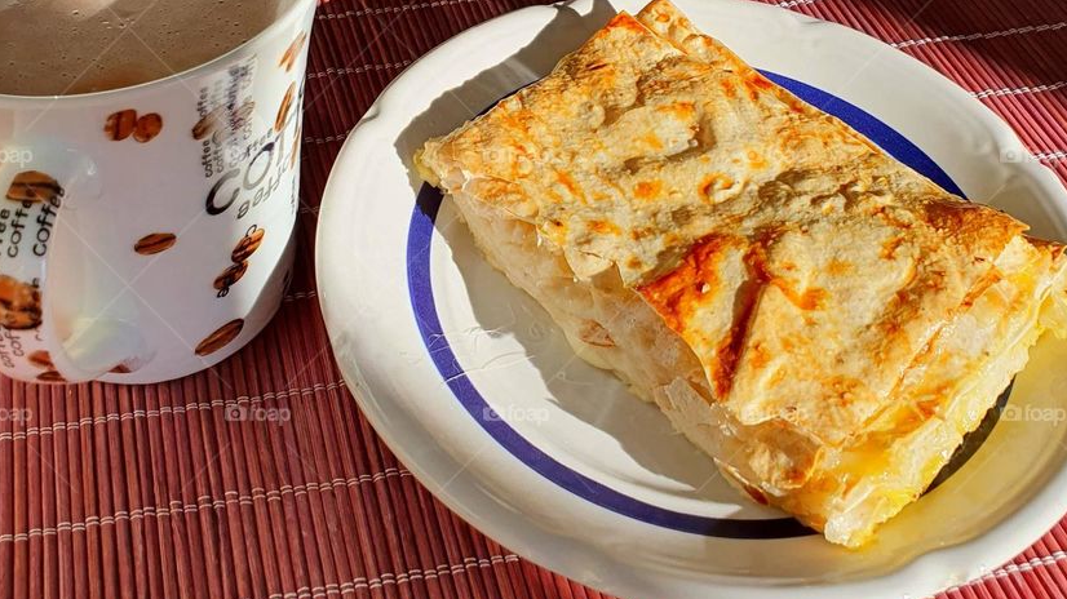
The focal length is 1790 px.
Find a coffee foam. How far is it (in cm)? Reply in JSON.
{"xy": [96, 1], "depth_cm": 38.2}
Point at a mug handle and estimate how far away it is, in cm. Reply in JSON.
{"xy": [25, 274], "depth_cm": 34.0}
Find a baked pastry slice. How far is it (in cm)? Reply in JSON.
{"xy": [755, 266], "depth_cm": 36.6}
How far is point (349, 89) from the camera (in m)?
0.478
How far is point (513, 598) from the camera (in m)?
0.362
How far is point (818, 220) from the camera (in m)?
0.378
